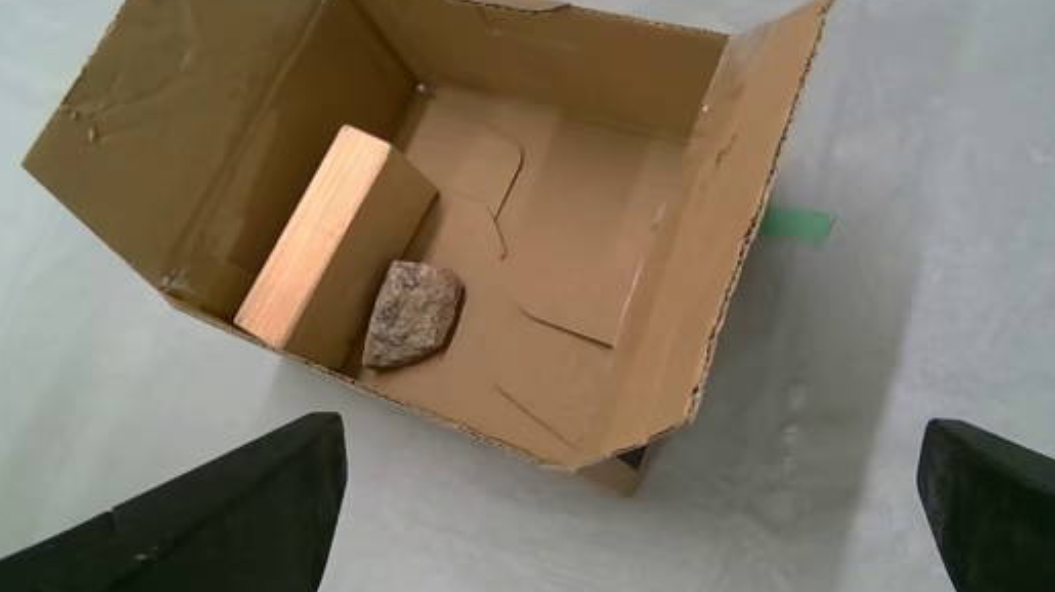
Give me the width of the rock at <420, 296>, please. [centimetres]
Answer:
4.4 centimetres
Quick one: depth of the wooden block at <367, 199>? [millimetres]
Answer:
428 millimetres
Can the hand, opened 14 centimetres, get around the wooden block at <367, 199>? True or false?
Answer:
true
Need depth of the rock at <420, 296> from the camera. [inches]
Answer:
17.4 inches
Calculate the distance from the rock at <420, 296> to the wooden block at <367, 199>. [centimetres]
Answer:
5.9 centimetres
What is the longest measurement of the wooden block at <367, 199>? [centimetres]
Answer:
12.2 centimetres
